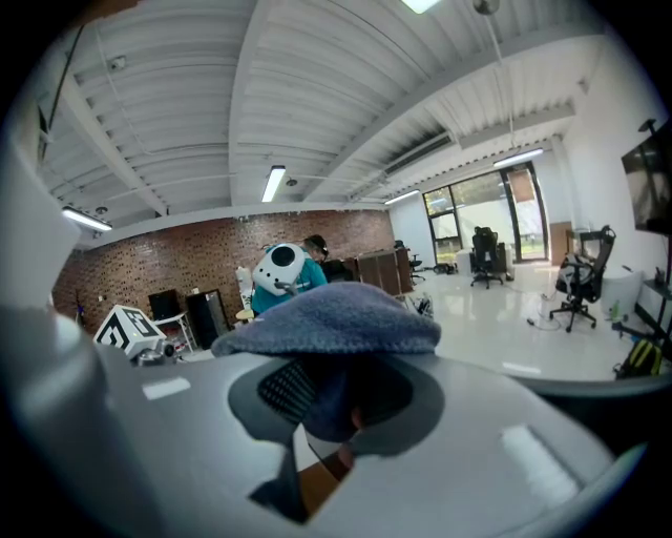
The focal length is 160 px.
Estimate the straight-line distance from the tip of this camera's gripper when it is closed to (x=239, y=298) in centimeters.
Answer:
375.2

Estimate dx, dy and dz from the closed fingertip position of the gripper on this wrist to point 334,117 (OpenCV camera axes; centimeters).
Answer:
(-4.5, -187.9, 146.1)

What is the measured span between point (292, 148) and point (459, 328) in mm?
3422

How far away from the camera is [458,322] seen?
178.6 cm

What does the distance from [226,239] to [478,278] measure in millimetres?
5507

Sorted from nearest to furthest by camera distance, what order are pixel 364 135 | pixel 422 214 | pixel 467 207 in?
pixel 364 135 → pixel 467 207 → pixel 422 214

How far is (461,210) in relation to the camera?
3.928 metres

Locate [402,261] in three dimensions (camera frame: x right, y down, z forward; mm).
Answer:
(1209, -37, 2869)

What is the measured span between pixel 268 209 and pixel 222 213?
3.449ft

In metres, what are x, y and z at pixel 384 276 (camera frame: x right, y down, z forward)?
(0.863, 0.258, 2.885)

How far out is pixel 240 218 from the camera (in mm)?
3154

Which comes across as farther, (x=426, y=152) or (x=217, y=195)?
(x=217, y=195)

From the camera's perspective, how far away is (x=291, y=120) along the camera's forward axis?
4.853 feet

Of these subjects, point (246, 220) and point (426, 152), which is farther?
point (246, 220)

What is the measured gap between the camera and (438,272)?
4.319 m

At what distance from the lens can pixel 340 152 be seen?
239.4 centimetres

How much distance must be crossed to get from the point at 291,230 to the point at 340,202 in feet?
5.746

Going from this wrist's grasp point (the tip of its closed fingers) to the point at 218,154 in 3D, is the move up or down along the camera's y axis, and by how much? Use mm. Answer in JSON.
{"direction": "up", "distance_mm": 1562}

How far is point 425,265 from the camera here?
16.960ft

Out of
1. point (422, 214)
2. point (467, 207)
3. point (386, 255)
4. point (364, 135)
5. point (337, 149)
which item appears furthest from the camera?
point (422, 214)

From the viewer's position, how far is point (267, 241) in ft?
11.329

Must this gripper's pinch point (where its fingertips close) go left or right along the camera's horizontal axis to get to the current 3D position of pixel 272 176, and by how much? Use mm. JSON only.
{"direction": "left", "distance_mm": 909}

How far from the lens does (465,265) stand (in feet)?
11.109

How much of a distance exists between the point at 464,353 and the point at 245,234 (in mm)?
4186

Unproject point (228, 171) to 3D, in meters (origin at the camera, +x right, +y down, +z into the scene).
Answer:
(-1.823, -1.511, 2.097)

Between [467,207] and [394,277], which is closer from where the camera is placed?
[394,277]

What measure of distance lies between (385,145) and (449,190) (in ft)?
10.246
